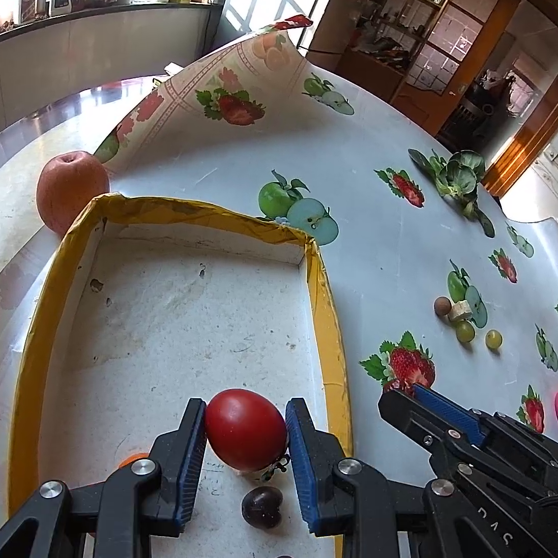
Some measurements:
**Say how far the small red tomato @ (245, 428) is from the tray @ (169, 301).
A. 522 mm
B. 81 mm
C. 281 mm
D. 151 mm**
D. 151 mm

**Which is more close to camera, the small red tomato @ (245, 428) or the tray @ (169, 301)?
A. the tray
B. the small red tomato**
B. the small red tomato

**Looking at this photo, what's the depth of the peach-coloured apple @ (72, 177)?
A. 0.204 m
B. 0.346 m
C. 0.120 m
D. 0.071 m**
A. 0.204 m

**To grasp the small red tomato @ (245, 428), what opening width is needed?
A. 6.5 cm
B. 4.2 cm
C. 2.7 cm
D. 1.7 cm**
C. 2.7 cm

